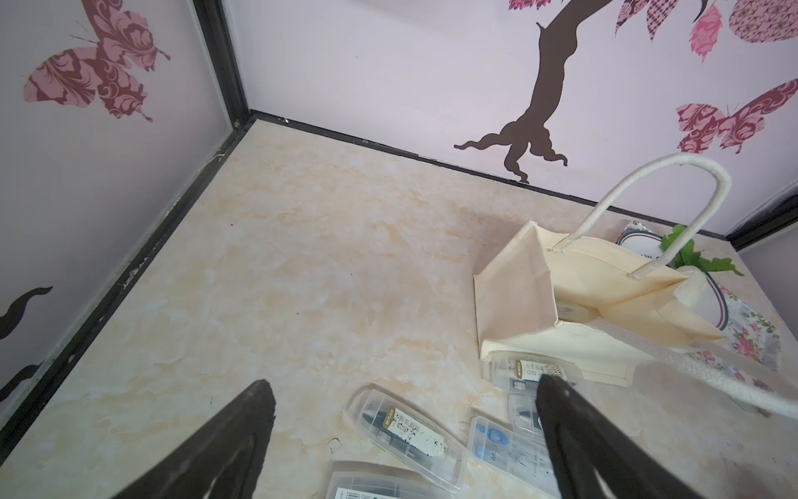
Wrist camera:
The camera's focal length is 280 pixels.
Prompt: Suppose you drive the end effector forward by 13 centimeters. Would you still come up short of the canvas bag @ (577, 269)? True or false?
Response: true

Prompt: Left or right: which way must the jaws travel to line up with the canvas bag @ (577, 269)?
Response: right

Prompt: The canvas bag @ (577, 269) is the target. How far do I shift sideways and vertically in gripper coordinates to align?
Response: right: 25.2 centimeters and down: 12.8 centimeters

